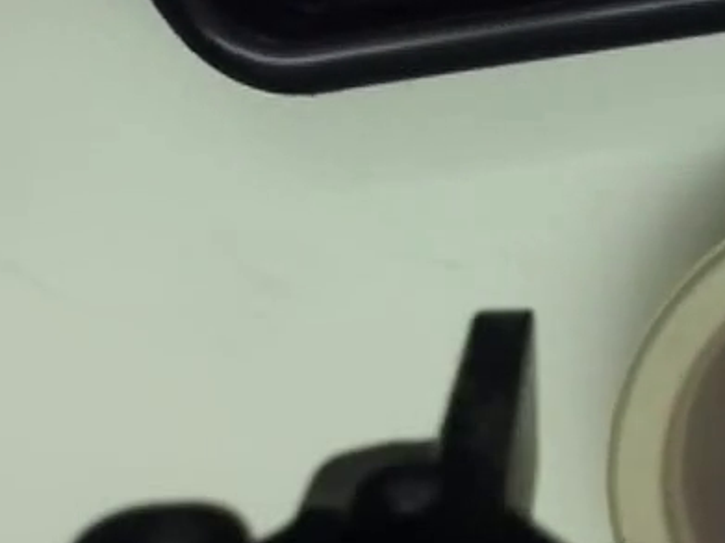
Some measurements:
### From this vantage point, how far off is the point at x=488, y=429? Reply in plain English.
In this image, the depth of the point at x=488, y=429 is roughly 5.1 inches.

### Looking at this photo, what's the depth of the white table @ x=86, y=297? Reply in plain English.
The white table @ x=86, y=297 is at a depth of 15.9 inches.

### Would you say the point at x=325, y=91 is behind the point at x=6, y=282, depth-wise, from the camera's view?
no

### Which is nearer to the camera, would you say: the point at x=58, y=271 or the point at x=414, y=39? Reply in plain English.
Measured from the camera, the closer of the point at x=58, y=271 and the point at x=414, y=39 is the point at x=414, y=39.

